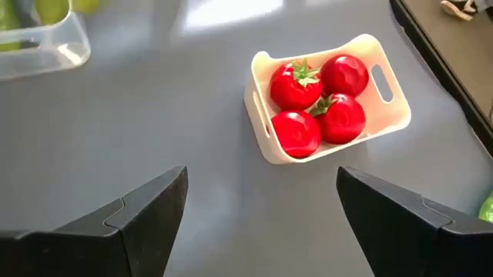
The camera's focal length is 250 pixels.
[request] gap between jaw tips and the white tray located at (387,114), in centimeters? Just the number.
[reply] 31.2
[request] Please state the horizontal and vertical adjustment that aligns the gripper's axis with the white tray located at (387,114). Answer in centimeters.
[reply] right by 18.9, then down by 3.5
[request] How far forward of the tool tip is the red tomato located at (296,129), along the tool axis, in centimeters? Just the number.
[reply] 18.7
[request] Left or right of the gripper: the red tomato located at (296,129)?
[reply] right
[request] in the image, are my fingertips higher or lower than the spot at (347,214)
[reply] higher
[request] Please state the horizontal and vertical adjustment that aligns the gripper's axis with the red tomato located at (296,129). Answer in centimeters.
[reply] right by 4.9, then down by 3.9
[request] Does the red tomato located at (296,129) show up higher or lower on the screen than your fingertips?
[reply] higher
